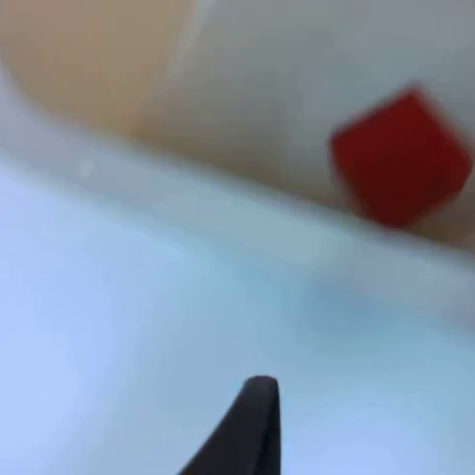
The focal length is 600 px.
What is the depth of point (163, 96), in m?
0.342
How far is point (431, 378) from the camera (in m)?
0.303
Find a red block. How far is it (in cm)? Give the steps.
Pixel: (401, 158)
Edges: (351, 193), (451, 129)
Apparent span = √((451 - 351)² + (193 - 129)²) = 119 px
Actual span ≈ 5.6 cm
Distance from the camera = focal length · actual span / apparent span = 600 · 5.6 / 119 = 28.2 cm
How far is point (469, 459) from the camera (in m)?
0.293
